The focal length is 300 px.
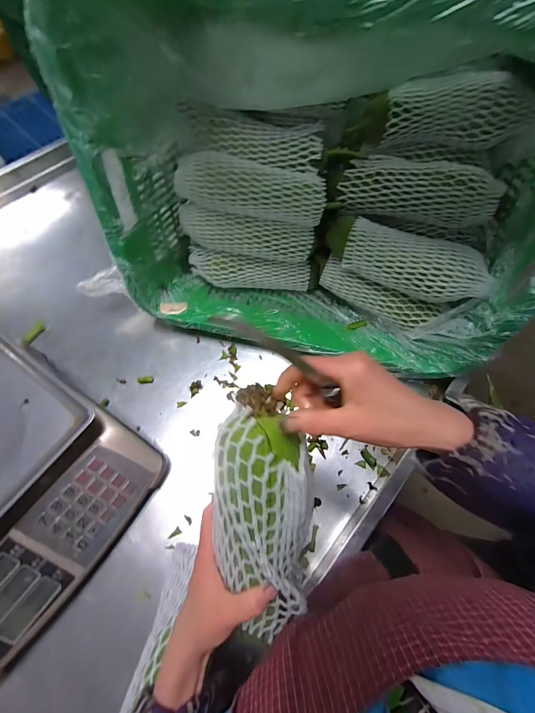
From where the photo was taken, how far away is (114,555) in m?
0.438

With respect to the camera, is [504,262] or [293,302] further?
[293,302]

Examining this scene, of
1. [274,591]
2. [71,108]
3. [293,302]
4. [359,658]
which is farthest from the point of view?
[293,302]

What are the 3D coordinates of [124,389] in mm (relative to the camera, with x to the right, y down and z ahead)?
(-260, 59, 541)

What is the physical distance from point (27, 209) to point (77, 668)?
2.938 ft

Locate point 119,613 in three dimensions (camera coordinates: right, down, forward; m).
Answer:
(-0.206, 0.358, 0.417)

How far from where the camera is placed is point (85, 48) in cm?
29.1

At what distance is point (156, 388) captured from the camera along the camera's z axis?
0.542 meters

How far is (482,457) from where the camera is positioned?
0.208 metres

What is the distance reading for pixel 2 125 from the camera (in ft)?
5.728

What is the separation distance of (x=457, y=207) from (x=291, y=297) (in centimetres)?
30.1

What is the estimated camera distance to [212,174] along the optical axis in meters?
0.433

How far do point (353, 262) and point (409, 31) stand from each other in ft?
0.910

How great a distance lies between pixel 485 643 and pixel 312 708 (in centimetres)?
11.6

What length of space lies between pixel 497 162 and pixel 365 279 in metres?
0.269

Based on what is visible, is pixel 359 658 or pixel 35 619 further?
pixel 35 619

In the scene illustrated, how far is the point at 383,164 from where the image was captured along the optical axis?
1.524ft

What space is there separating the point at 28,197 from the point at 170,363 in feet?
1.909

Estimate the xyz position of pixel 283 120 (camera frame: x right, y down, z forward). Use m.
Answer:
(0.025, -0.374, 0.472)

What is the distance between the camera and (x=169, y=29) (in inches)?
10.61

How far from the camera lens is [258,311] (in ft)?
1.871

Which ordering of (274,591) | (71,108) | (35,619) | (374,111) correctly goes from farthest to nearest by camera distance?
(374,111), (35,619), (71,108), (274,591)

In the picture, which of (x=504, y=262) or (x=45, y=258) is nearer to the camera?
(x=504, y=262)
